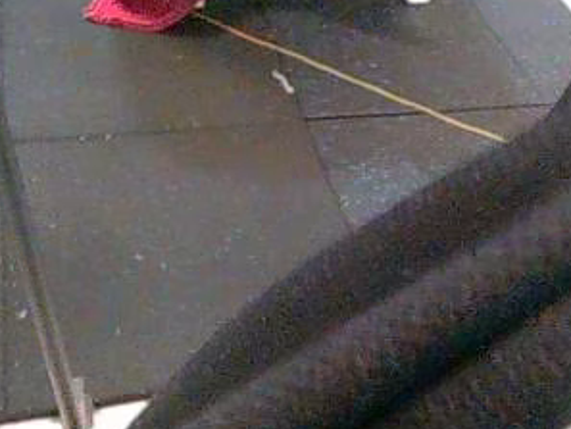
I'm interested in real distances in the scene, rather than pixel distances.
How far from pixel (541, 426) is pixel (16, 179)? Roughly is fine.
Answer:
Around 56 centimetres.
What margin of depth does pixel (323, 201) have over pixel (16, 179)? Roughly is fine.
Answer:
54 centimetres more distance.
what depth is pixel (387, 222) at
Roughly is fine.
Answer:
About 7 centimetres.
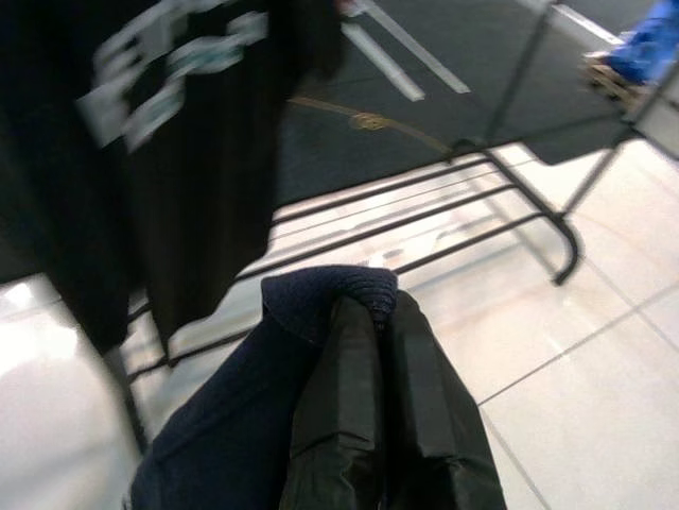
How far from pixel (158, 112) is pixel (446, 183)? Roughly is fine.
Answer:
Around 100 centimetres.
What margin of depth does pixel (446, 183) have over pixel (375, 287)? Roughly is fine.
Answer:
115 centimetres more distance.
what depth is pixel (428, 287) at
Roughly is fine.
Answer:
About 102 centimetres.
